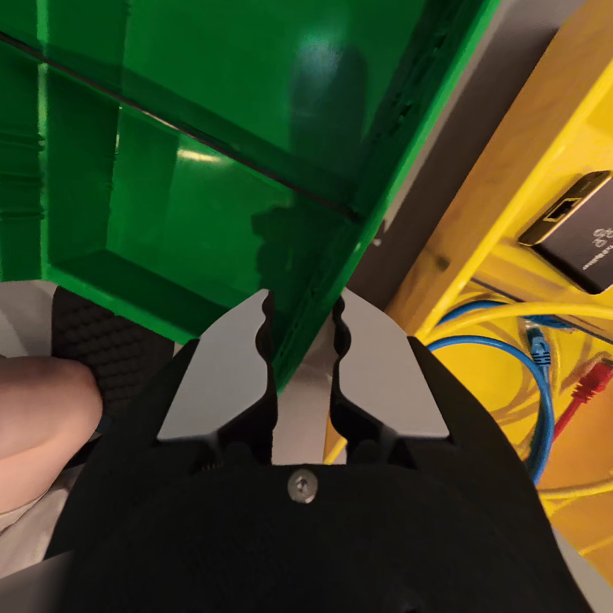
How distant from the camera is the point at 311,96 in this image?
6.74 inches

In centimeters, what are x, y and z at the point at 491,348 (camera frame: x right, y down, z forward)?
(15.8, 3.6, 22.0)

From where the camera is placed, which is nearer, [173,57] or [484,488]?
[484,488]

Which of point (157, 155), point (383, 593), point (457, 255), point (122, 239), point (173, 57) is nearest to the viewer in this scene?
point (383, 593)

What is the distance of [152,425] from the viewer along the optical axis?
0.065m

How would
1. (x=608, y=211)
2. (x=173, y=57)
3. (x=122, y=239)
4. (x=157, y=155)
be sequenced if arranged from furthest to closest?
1. (x=122, y=239)
2. (x=157, y=155)
3. (x=173, y=57)
4. (x=608, y=211)

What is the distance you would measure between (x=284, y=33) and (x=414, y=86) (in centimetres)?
10.0

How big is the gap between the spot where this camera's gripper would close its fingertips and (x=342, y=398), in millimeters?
81

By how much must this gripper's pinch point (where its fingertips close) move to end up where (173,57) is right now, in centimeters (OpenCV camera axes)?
(-8.9, -16.3, 3.1)

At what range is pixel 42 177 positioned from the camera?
0.172 m

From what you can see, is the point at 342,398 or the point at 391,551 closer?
the point at 391,551

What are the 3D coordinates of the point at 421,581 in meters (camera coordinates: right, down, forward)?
(0.018, 0.042, 0.039)

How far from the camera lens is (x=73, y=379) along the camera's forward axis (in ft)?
0.865

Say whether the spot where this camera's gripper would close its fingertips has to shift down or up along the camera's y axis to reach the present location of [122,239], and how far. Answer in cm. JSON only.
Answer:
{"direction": "up", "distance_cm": 5.4}

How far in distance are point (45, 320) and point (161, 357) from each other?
0.495 feet

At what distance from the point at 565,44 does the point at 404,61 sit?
76mm

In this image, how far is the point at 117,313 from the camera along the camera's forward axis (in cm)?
20.9

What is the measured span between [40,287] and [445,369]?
383mm

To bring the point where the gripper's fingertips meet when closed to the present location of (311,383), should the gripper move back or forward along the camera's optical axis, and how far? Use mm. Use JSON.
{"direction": "forward", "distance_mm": 122}

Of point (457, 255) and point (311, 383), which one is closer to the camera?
point (457, 255)

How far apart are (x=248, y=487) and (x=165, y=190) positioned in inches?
9.17

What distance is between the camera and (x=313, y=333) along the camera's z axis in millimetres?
138

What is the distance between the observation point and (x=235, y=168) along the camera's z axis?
0.198 metres

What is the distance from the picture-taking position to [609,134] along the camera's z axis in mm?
156

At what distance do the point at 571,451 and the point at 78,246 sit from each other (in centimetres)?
43.3

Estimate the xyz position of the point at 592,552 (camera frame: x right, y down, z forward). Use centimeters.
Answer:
(20.2, 17.4, 18.2)

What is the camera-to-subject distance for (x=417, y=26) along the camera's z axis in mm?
149
